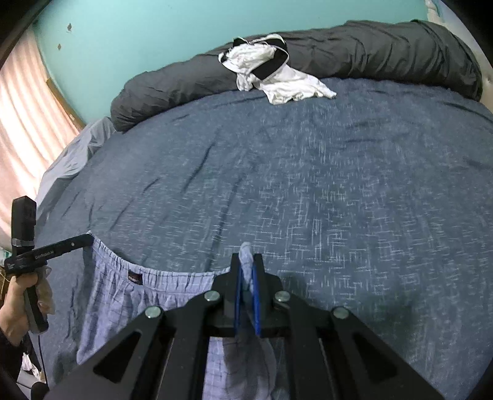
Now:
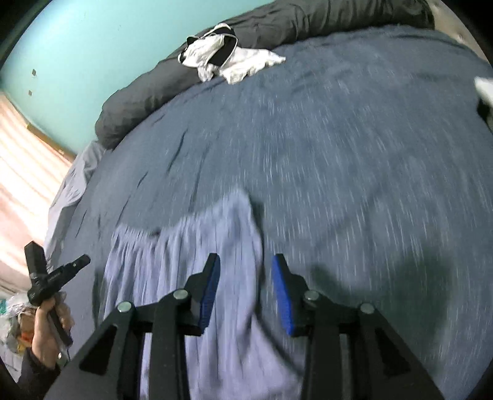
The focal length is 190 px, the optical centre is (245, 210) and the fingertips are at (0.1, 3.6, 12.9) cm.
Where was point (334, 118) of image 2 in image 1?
[392, 190]
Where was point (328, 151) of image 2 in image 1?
[383, 231]
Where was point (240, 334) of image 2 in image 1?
out of view
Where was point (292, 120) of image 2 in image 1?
[347, 178]
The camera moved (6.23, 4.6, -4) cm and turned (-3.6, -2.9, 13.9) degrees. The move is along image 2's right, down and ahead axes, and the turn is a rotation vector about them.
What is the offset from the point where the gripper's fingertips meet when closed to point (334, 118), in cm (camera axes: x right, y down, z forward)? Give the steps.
In image 1: (392, 190)
Lens distortion: too large to triangulate
Depth ≈ 21.6 cm
Right of the camera ≈ 12.3 cm
Down from the camera ≈ -12.6 cm
From the fingertips = (right, down, depth) - fingertips = (12.3, -12.6, 21.6) - (0.1, 3.6, 12.9) = (12.2, -16.2, 8.7) cm
Between the fingers? no
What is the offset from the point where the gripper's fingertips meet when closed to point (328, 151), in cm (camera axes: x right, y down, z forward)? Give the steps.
In image 1: (383, 231)
Lens distortion: too large to triangulate
Depth ≈ 19.8 cm
Right of the camera ≈ 9.8 cm
Down from the camera ≈ -6.9 cm
From the fingertips = (right, down, depth) - fingertips = (9.8, -6.9, 19.8) - (0.1, 3.6, 12.9) = (9.7, -10.5, 6.9) cm
Between the fingers? no
